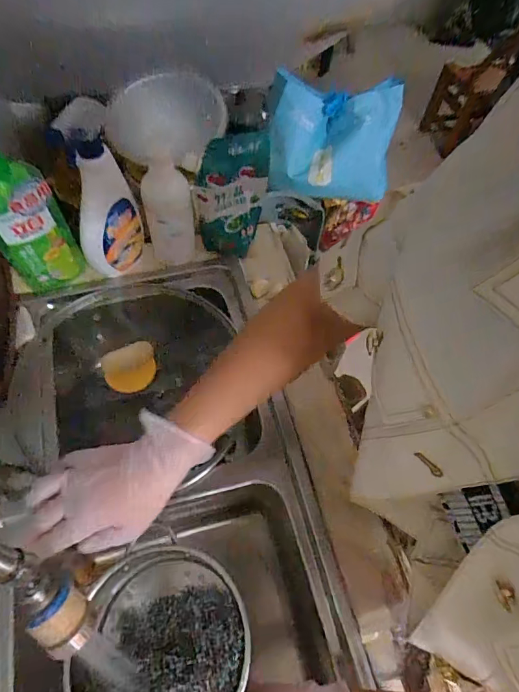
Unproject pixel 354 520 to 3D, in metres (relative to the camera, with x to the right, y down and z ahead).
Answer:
(0.119, 0.219, 0.526)

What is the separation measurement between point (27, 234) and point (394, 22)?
1232 mm

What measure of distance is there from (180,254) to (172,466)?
373 mm

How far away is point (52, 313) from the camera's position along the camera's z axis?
2.016 feet

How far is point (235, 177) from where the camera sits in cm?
59.5

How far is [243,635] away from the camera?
385mm

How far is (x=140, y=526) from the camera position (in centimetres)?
37.9

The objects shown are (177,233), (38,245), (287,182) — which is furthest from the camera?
(287,182)

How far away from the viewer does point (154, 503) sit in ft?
1.24

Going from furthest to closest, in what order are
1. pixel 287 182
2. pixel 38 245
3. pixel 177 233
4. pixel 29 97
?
pixel 287 182
pixel 177 233
pixel 38 245
pixel 29 97

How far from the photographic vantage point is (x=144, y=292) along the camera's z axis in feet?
2.15

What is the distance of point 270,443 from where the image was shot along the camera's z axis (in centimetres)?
55.2

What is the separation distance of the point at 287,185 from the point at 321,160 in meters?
0.10

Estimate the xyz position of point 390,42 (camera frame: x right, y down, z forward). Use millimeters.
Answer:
(393, -912, 1265)

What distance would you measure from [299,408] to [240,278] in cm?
23.5

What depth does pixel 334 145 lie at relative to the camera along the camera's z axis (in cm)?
95.6

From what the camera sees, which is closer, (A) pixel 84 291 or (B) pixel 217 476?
(B) pixel 217 476

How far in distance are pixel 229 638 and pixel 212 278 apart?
0.47 metres

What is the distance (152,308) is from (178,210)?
15.3 centimetres

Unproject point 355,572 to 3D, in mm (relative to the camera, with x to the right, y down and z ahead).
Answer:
(113, 268, 498)

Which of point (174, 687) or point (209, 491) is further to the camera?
point (209, 491)

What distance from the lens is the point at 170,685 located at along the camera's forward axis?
1.199 ft

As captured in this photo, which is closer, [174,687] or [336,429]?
[174,687]
